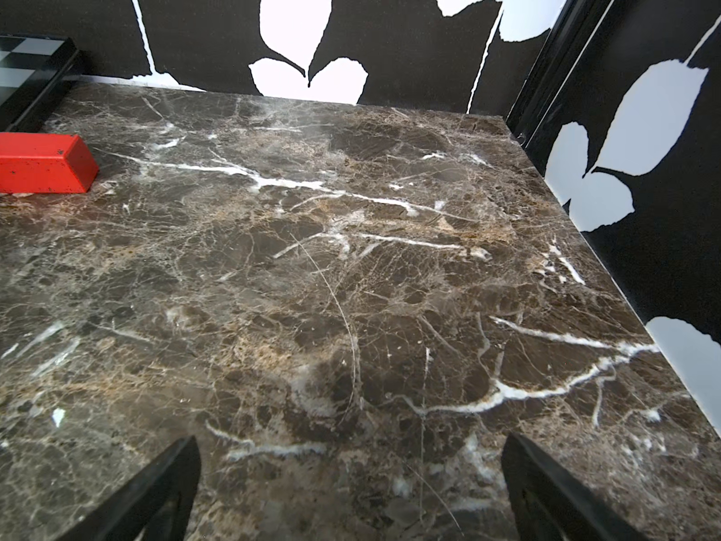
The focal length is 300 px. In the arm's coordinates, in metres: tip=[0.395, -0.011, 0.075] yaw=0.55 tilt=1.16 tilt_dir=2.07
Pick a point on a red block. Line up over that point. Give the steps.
Red block: at (25, 162)
Spot straight below the gripper: (331, 485)
Gap right in the image ≈ -0.220 m
Gap up in the image ≈ 0.165 m
Image right, in the arm's axes = (cos(yaw), sin(yaw)) = (cos(0.55), sin(0.55)) = (0.853, 0.523)
Image up, in the arm's axes = (-sin(yaw), cos(yaw)) = (-0.523, 0.853)
Move = gap right * image right + gap up * image up = -0.220 * (0.853, 0.523) + 0.165 * (-0.523, 0.853) = (-0.274, 0.026) m
Target = tip + move = (0.395, -0.011) + (-0.274, 0.026) = (0.121, 0.015) m
Length of the move = sqrt((-0.274)^2 + 0.026^2) = 0.275 m
Lined up before moving (within 0.02 m)? 0.275 >= 0.02, so no
